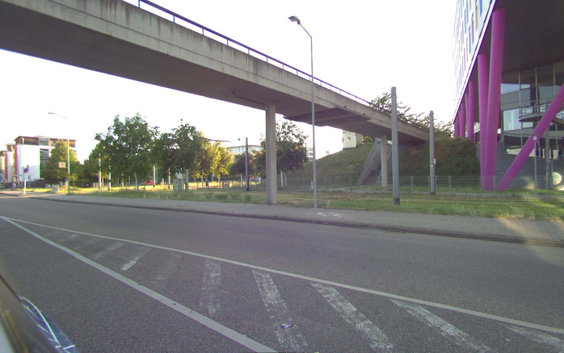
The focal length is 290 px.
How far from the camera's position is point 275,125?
17409 millimetres

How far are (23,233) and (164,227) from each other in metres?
3.80

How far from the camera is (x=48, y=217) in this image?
40.6ft

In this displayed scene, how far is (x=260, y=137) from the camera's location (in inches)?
1466

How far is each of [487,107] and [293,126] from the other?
1813 centimetres

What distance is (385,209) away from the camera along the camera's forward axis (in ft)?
42.4

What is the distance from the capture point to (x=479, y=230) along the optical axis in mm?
8114

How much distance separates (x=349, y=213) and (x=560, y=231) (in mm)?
6372

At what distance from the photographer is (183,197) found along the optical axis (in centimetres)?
2080

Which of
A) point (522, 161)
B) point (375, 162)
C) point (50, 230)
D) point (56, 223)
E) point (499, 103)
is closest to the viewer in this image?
point (50, 230)

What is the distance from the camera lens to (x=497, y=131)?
2210 centimetres

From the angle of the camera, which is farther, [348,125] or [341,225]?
[348,125]

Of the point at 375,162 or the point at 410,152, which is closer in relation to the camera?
the point at 410,152

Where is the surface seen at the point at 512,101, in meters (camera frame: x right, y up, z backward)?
(24.13, 7.35, -30.12)

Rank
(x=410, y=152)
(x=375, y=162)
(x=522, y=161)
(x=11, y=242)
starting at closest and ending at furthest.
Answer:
1. (x=11, y=242)
2. (x=522, y=161)
3. (x=410, y=152)
4. (x=375, y=162)

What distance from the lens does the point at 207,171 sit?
54.9 metres

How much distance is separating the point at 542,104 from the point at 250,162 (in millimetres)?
31321

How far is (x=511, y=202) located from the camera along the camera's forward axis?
16689 millimetres

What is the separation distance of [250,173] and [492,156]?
2665cm

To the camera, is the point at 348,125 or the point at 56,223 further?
the point at 348,125

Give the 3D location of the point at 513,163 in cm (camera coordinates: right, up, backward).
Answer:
(1956, 95, -2431)

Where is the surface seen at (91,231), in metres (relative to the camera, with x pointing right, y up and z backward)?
(-5.57, -1.62, -8.77)

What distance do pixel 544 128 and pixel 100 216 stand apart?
101 feet
